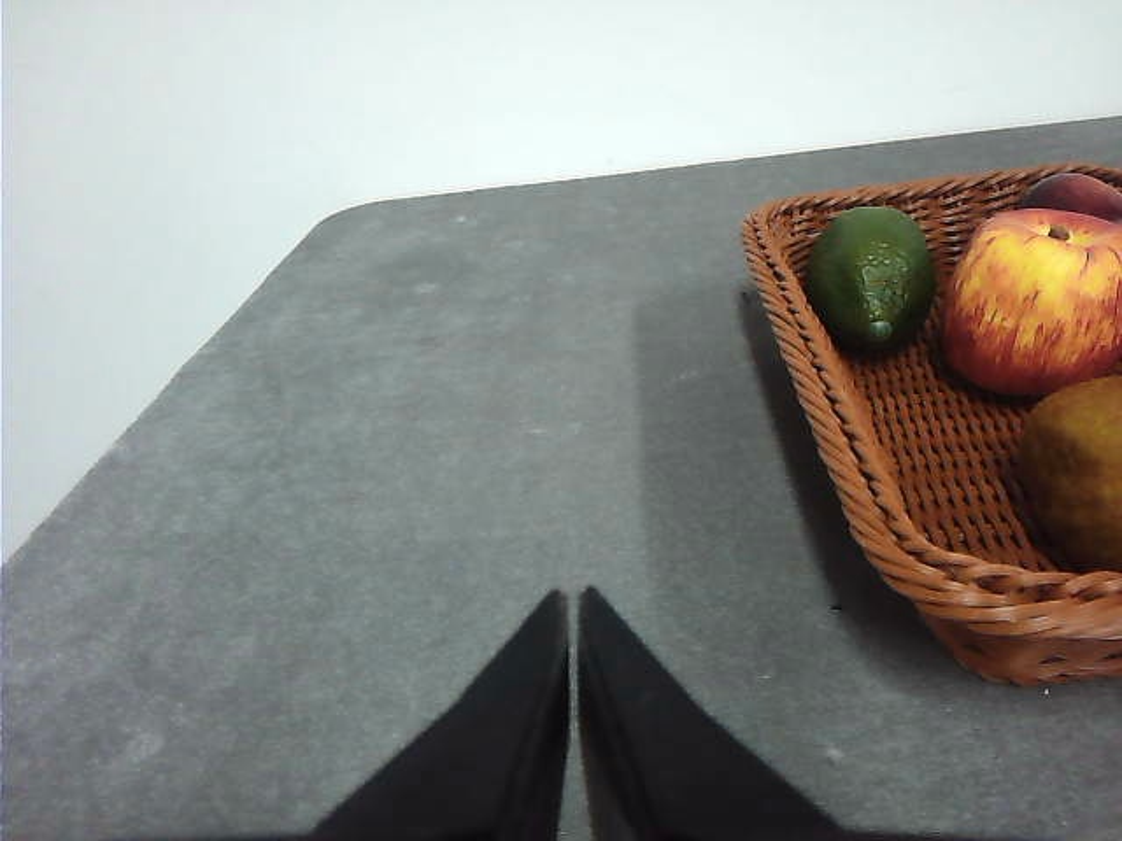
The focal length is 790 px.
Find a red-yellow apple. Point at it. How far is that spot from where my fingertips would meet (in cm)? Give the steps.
Where the fingertips would meet: pixel (580, 612), depth ≈ 12.3 cm
Red-yellow apple: pixel (1035, 298), depth ≈ 29.5 cm
Forward = object depth - fingertip depth = 29.5 - 12.3 = 17.2 cm
Right of the fingertips ≈ 16.9 cm
Down from the fingertips ≈ -7.5 cm
Distance = √(forward² + right² + down²) = √(17.2² + 16.9² + (-7.5)²) = 25.3 cm
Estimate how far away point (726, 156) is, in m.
0.697
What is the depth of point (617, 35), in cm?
64.7
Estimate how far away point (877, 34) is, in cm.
64.0
